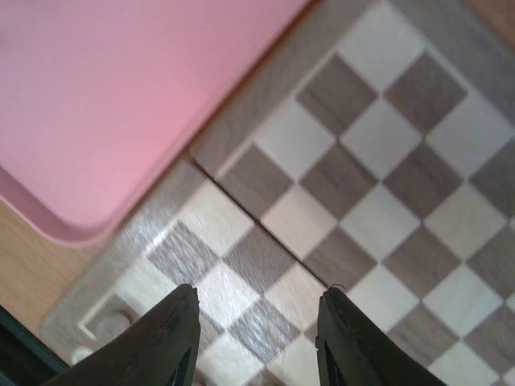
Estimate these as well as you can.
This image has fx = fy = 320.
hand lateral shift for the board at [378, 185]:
6 cm to the right
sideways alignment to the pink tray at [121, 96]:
9 cm to the left
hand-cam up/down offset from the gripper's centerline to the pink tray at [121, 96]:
4 cm up
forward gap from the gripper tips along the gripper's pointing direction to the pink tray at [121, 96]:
12 cm
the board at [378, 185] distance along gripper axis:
8 cm
